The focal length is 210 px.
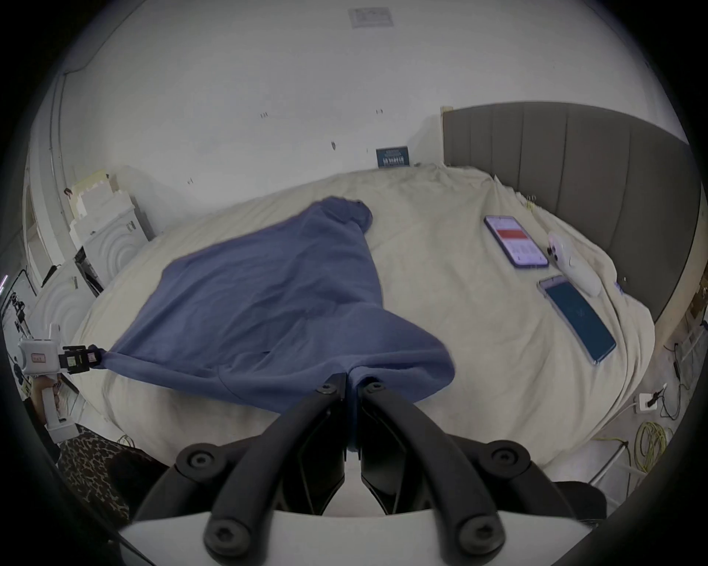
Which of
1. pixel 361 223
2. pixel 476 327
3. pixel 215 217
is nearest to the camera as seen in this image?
pixel 476 327

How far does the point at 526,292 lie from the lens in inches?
8.91

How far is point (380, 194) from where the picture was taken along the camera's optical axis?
592 mm

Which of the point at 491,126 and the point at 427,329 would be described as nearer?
the point at 427,329

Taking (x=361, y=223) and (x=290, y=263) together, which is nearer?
(x=290, y=263)

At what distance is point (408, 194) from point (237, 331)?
53.4cm

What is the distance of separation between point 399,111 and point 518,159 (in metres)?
0.769

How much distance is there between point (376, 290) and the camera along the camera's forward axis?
0.281 m

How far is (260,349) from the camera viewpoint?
236mm

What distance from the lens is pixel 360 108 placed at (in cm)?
83.9

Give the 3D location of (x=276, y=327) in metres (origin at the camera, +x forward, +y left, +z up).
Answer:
(0.258, 0.102, -0.058)

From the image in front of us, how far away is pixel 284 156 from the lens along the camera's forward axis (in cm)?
98.5

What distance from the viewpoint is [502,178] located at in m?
0.478

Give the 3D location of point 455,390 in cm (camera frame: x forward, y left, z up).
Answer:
(16.5, -9.5, -10.0)

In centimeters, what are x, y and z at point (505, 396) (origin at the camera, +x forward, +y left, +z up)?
(14.4, -14.1, -10.6)

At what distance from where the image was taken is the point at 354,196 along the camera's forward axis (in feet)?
2.022

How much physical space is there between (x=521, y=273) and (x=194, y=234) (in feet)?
3.565

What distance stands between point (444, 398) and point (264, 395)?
6.47 inches

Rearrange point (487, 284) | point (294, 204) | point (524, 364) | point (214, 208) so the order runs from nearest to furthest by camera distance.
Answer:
1. point (524, 364)
2. point (487, 284)
3. point (294, 204)
4. point (214, 208)

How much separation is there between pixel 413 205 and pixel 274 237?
1.125ft

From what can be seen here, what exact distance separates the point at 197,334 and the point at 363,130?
1.144 m

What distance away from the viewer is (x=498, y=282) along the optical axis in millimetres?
252

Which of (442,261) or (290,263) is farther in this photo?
(290,263)
